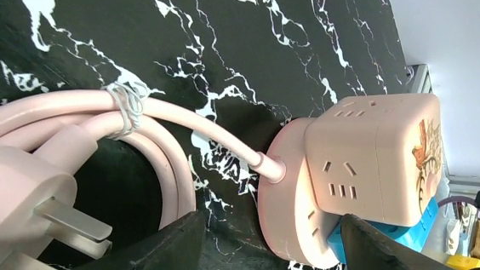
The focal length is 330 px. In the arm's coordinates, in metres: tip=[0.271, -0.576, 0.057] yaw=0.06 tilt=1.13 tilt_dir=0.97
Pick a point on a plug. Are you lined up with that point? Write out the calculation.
Plug: at (38, 191)
Where the gripper would land, going straight down: (209, 210)
Gap right in the image ~ -0.085 m
Gap up in the image ~ 0.019 m
Image right, in the arm's axes = (cos(yaw), sin(yaw)) = (cos(0.06), sin(0.06)) = (0.998, 0.060)
Image up, in the arm's axes = (-sin(yaw), cos(yaw)) = (-0.060, 0.998)
Move = gap right * image right + gap up * image up = -0.085 * (0.998, 0.060) + 0.019 * (-0.060, 0.998) = (-0.086, 0.014) m
Goal = tip + move = (0.271, -0.576) + (-0.086, 0.014) = (0.185, -0.562) m
Distance to move = sqrt((-0.086)**2 + 0.014**2) = 0.087 m
Lined up (within 0.02 m)? 0.087 >= 0.02, so no
